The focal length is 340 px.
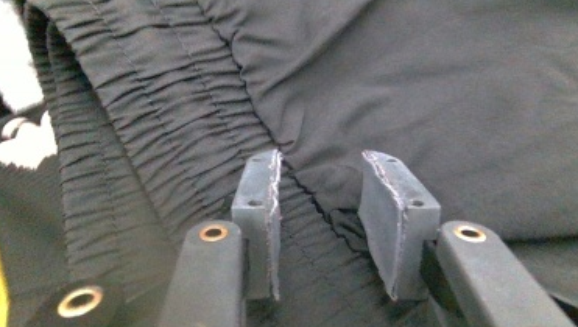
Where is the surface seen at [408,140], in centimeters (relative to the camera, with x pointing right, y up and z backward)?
(4.6, 0.9, -12.9)

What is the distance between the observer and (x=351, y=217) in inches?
4.64

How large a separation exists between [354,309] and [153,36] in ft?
0.495

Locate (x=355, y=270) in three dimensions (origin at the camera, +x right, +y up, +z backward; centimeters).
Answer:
(2.1, -3.3, -10.6)

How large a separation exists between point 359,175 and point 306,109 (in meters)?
0.047

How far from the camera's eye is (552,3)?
0.470 ft

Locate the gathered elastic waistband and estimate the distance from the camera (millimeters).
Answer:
(155, 151), 134 millimeters

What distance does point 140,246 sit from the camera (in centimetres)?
12.0

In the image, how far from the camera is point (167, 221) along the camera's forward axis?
0.121 m

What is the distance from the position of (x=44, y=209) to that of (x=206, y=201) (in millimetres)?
139

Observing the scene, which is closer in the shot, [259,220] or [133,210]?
[259,220]

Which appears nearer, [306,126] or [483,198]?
[483,198]

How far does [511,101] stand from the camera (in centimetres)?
12.5

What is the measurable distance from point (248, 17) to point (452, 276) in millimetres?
156

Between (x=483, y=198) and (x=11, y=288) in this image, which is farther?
(x=11, y=288)

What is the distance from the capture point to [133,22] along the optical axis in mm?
164

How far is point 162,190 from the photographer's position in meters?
0.127

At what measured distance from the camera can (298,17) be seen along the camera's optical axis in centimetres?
16.9
